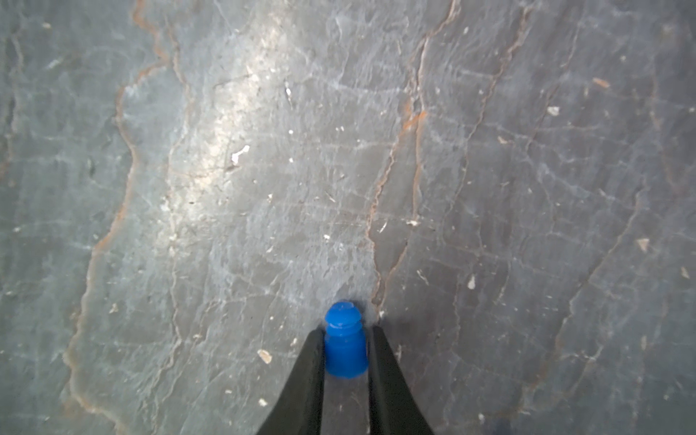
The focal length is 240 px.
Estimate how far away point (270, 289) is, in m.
0.096
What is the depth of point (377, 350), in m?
0.085
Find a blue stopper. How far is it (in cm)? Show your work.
Pixel: (345, 340)
Edge pixels: (324, 341), (366, 339)
Size in the image = sqrt((366 - 324)**2 + (341 - 339)**2) = 42 px
Actual size ~ 1.6 cm
Distance from the camera = focal length * actual size / size in the image = 240 * 1.6 / 42 = 9.1 cm
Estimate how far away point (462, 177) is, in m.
0.096
